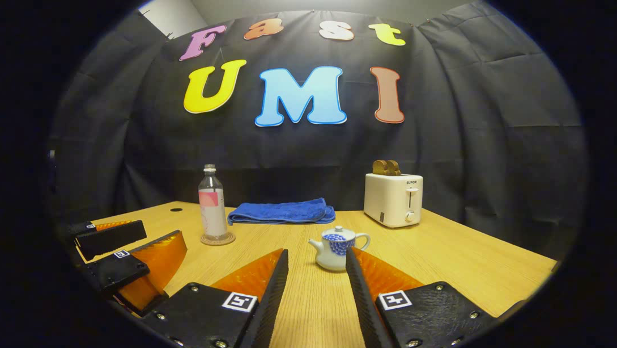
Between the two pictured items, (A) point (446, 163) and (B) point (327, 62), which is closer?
(A) point (446, 163)

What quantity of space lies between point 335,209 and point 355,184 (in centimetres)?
13.5

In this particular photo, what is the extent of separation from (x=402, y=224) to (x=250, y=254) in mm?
400

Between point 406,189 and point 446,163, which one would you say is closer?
point 406,189

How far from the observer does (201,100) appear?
25.69 inches

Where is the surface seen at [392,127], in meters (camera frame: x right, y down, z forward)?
(0.348, -0.219, 0.674)

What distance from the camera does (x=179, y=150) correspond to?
0.68 metres

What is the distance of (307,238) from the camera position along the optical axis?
16.83 inches

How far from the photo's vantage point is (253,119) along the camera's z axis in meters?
0.67

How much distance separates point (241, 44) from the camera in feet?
2.26

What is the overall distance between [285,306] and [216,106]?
791 mm

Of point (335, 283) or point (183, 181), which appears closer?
point (335, 283)

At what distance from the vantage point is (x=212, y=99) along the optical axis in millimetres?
651

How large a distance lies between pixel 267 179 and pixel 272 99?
36.7 cm

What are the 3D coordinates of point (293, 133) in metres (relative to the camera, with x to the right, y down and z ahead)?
(-0.057, -0.176, 0.673)

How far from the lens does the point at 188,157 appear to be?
68.8 centimetres

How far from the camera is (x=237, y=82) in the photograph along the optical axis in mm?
671

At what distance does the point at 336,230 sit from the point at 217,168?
0.60 meters

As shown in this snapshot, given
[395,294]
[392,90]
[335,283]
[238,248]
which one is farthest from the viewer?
[392,90]

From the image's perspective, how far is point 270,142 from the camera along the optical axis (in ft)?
2.23

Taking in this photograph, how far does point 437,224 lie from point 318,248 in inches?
16.04

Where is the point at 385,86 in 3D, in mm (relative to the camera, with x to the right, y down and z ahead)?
(338, -440, 665)

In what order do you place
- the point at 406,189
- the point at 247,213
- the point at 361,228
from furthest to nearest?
the point at 247,213, the point at 361,228, the point at 406,189
